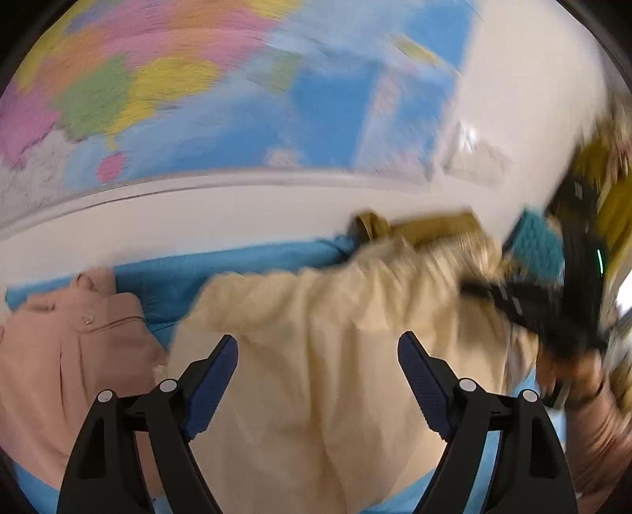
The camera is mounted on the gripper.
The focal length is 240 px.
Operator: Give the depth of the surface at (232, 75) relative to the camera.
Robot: 6.2 inches
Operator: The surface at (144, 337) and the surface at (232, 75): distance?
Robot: 10.5 inches
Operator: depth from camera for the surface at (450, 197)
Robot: 16.2 inches
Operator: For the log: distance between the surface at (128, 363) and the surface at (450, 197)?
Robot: 21.9 inches
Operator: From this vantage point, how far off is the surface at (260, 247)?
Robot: 12.7 inches
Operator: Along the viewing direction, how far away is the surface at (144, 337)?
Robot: 7.7 inches
